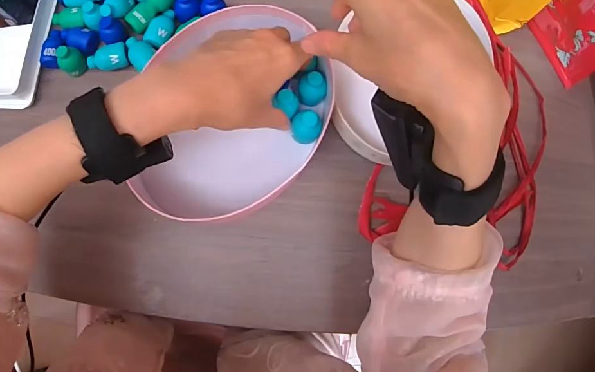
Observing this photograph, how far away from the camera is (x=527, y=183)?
1.228 ft

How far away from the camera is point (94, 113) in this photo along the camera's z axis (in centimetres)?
20.2

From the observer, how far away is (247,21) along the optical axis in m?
0.32

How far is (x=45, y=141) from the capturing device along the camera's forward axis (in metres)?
0.19

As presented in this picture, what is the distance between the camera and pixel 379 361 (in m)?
0.27

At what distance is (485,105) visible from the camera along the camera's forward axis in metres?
0.17

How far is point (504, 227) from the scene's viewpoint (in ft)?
1.25

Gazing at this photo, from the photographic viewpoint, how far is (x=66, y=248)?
1.109 feet

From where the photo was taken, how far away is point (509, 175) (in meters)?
0.38
